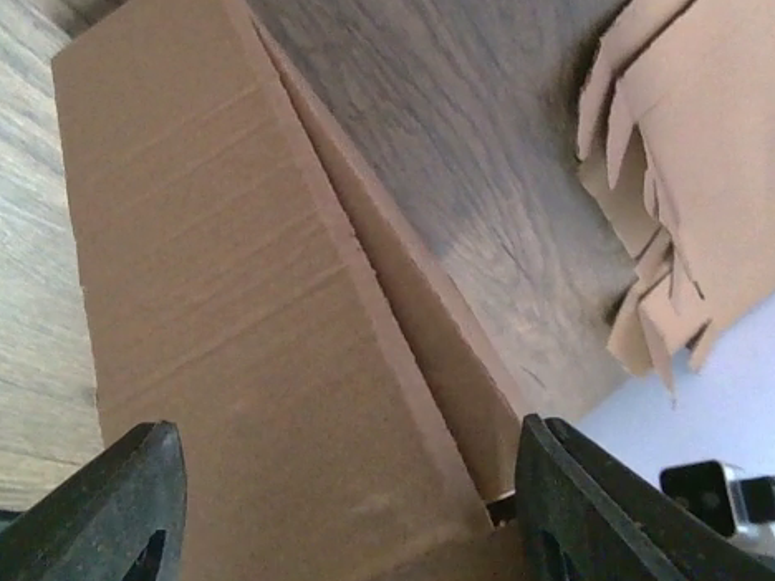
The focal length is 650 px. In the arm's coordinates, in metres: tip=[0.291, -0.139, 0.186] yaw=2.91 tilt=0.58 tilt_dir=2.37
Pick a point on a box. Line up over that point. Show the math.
Box: at (272, 313)
Where the gripper would land: (131, 99)
Error right in the picture ≈ 0.005 m
Error up in the picture ≈ -0.011 m
Picture right, in the arm's axes = (cos(yaw), sin(yaw)) = (cos(2.91), sin(2.91)) = (-0.973, 0.230)
Picture up, in the arm's axes = (-sin(yaw), cos(yaw)) = (-0.230, -0.973)
Move = error right × picture right + error up × picture up = 0.005 × (-0.973, 0.230) + (-0.011) × (-0.230, -0.973) = (-0.002, 0.012) m
Goal = tip + move = (0.291, -0.139) + (-0.002, 0.012) = (0.289, -0.127) m
Length of the move = √((-0.002)² + 0.012²) = 0.012 m
Lined up to begin with (within 0.02 m)? 0.012 < 0.02, so yes
